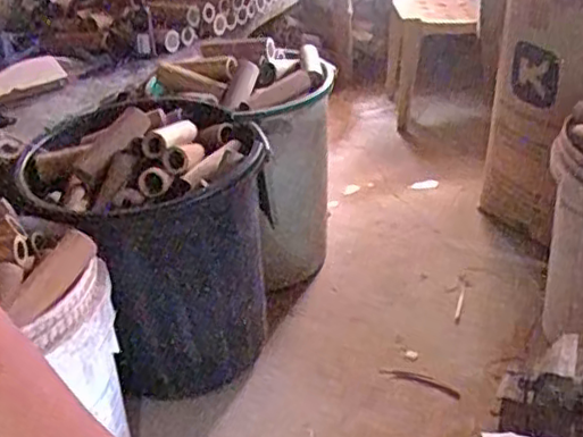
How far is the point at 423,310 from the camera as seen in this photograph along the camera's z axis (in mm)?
1733

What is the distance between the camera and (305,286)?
5.932ft

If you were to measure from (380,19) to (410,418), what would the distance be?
60.65 inches

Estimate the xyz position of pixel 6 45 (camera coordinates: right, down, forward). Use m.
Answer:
(-0.673, -0.408, 1.716)

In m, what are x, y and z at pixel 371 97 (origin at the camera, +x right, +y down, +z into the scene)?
(0.272, -0.416, 2.469)

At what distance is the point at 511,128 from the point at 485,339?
1.889ft

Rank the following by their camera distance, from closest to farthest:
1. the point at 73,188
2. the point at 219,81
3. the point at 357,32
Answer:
the point at 73,188 → the point at 219,81 → the point at 357,32

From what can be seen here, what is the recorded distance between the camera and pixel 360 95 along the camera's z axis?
251.5cm

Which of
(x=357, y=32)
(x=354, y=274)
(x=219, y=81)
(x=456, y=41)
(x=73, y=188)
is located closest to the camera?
(x=73, y=188)

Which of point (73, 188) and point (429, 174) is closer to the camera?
point (73, 188)

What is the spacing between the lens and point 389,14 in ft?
8.17

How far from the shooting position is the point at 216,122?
1.44m

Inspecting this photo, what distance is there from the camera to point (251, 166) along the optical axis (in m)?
1.37

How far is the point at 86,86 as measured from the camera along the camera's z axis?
170.1 centimetres

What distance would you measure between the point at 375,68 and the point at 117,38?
3.313 ft

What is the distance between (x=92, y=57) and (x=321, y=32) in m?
1.19

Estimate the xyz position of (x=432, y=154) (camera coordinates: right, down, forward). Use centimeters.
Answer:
(45.1, -20.4, 231.0)

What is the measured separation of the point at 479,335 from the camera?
1.63 metres

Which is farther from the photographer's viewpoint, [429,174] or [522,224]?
[429,174]

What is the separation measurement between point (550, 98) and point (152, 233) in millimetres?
967

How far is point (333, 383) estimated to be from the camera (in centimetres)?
158.3

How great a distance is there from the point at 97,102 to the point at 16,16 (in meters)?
0.55

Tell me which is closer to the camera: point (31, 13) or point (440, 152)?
point (31, 13)
